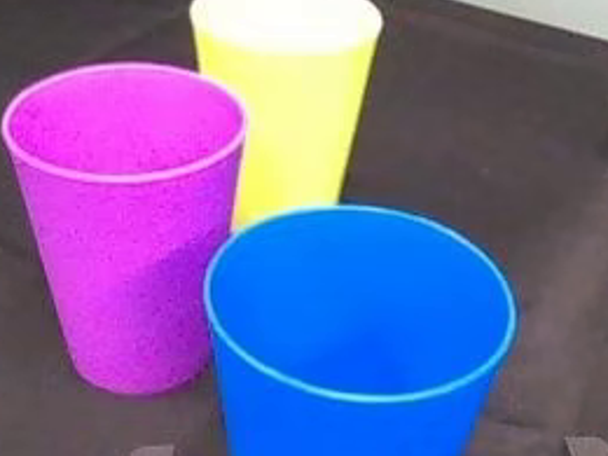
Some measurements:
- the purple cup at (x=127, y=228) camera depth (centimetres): 23
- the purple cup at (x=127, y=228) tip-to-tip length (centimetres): 9
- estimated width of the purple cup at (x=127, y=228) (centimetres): 5
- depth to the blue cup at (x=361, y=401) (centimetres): 16
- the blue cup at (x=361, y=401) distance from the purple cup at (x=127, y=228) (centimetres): 9
